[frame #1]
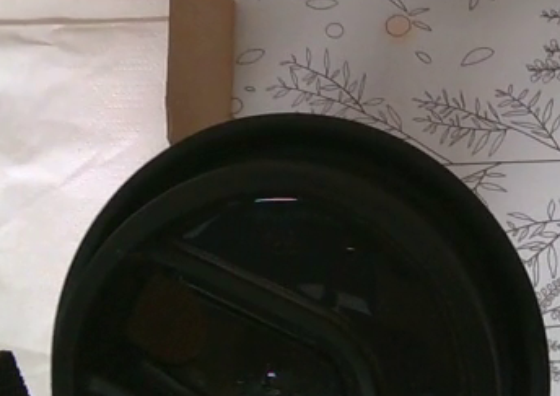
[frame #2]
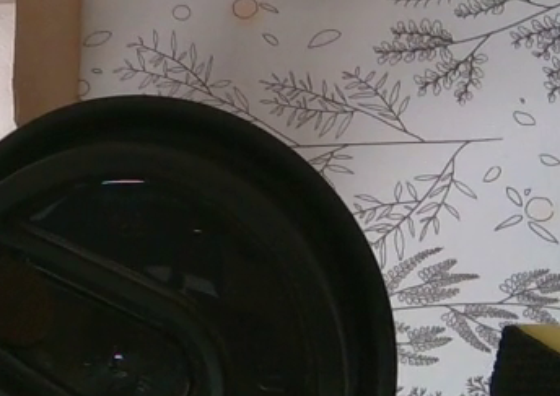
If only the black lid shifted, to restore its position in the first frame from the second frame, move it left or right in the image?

Right

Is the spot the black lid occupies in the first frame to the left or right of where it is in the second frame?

Right

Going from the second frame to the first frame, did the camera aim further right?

No

